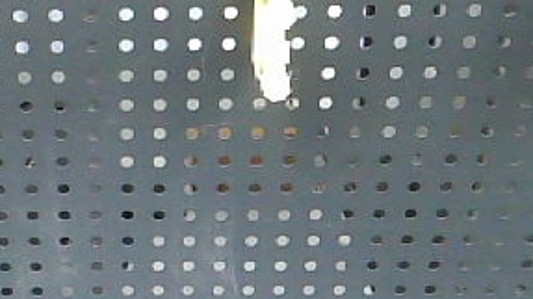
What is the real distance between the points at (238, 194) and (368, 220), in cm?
6.8
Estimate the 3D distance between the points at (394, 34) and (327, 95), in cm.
4.2
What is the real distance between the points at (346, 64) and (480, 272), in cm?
14.6
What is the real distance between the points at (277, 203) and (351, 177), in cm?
3.9
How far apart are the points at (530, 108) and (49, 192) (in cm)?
23.7
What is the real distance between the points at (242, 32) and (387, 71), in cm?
7.2
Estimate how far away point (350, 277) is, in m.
0.48
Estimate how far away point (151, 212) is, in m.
0.46
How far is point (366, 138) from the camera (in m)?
0.44
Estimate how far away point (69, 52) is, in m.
0.42
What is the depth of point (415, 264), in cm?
47.5
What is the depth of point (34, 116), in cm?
43.5
